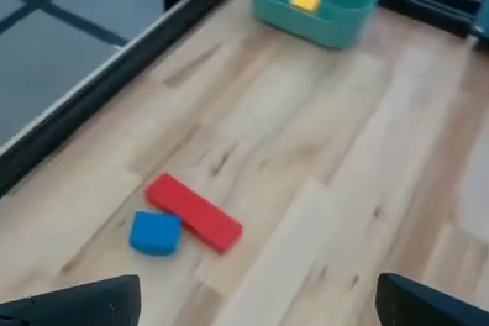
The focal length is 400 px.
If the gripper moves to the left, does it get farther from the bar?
no

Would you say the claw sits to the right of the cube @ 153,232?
yes

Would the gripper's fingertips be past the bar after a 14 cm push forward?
no

